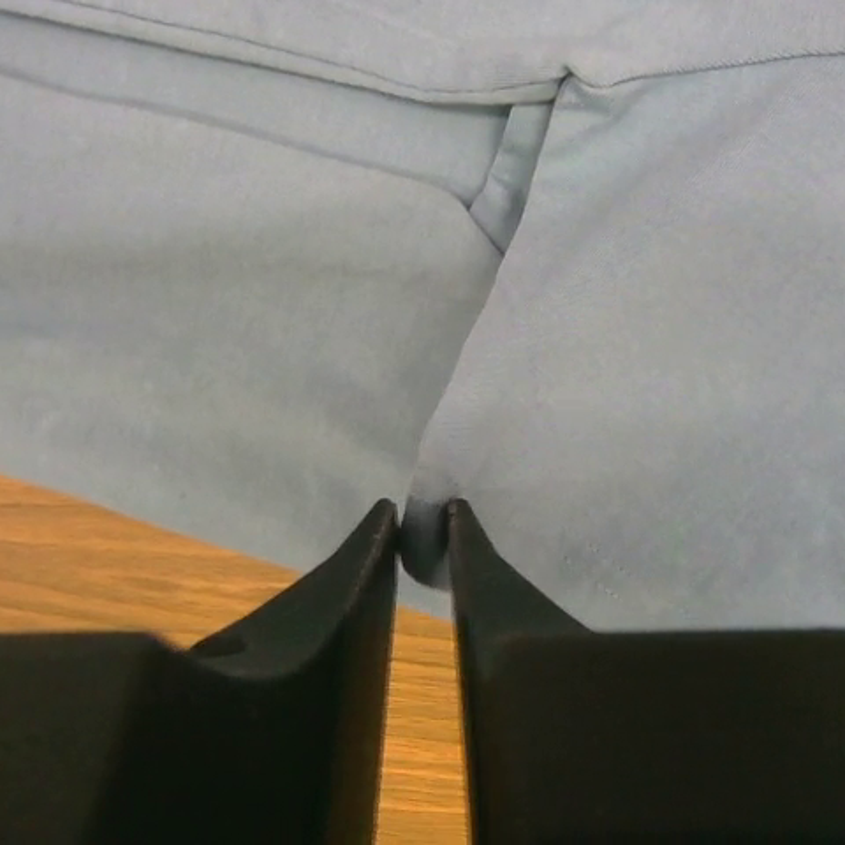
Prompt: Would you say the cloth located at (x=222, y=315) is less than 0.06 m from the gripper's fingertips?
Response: no

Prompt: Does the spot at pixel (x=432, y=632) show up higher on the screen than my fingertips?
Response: no

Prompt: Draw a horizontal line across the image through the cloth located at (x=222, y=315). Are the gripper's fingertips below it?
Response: yes

